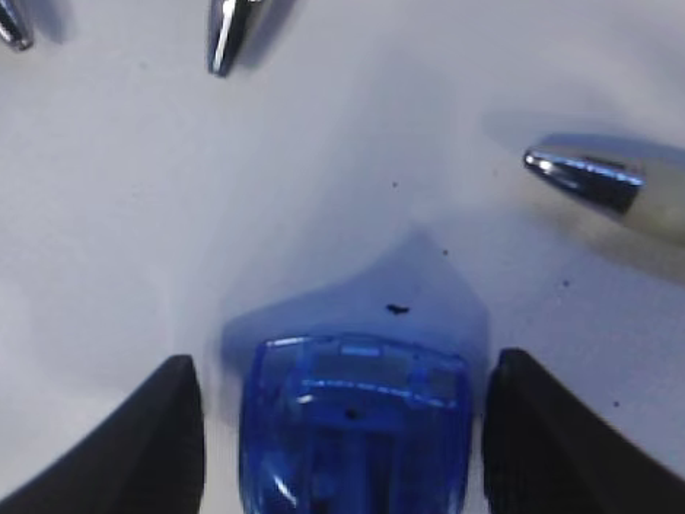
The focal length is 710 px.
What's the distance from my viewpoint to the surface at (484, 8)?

~108 mm.

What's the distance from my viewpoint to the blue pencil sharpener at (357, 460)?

~115 mm.

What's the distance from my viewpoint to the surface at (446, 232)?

~120 mm.

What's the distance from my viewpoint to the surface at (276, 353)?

~116 mm.

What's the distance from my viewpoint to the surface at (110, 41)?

~115 mm.

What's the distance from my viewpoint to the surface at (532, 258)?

~120 mm.

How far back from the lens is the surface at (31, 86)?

~118 mm.

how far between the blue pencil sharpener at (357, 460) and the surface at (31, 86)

~81 mm.

